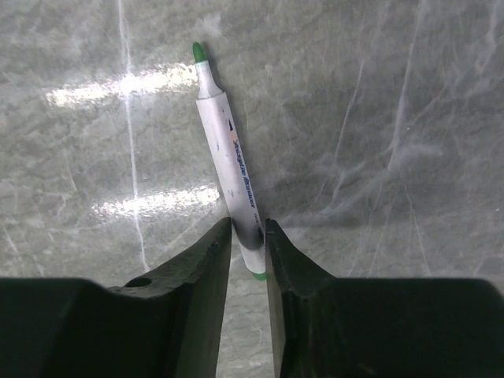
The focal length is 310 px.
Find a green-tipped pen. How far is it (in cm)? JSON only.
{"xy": [227, 170], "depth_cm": 13.2}
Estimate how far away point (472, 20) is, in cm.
11.3
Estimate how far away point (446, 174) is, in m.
0.138
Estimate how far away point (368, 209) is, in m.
0.148
